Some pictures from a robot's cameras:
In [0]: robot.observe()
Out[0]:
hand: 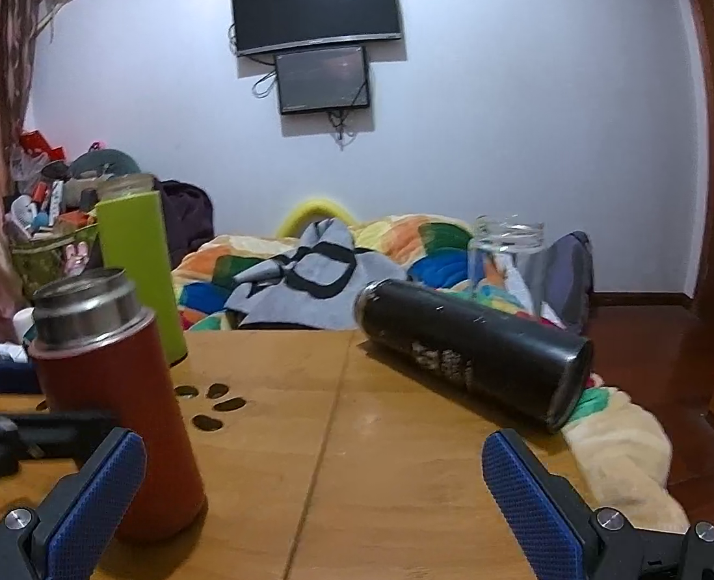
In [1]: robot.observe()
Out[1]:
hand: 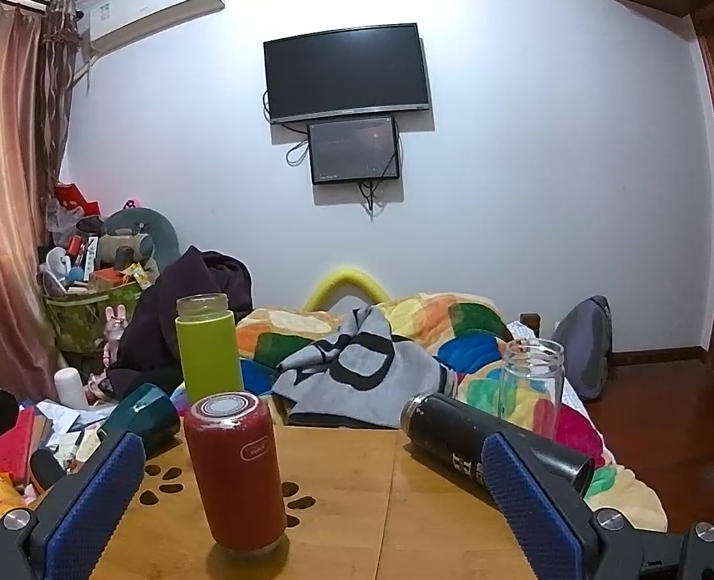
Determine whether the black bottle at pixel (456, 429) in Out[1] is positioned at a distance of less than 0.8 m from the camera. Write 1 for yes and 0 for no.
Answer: 1
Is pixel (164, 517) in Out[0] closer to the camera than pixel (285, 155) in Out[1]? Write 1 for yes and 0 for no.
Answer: 1
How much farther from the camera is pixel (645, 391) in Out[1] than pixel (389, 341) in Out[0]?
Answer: 1.270 m
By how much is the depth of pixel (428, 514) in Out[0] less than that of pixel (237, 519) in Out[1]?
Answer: 0.053 m
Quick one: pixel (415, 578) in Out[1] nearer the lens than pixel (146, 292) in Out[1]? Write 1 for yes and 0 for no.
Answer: 1
